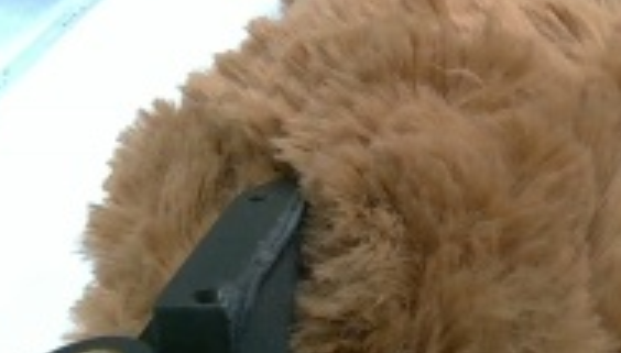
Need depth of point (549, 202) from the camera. 7.7 centimeters.
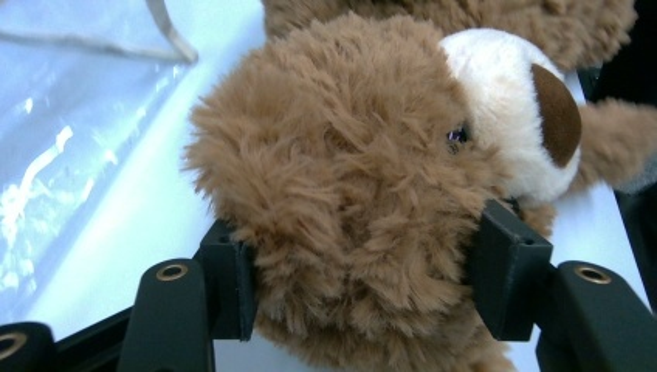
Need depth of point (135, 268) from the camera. 17.5 centimeters.
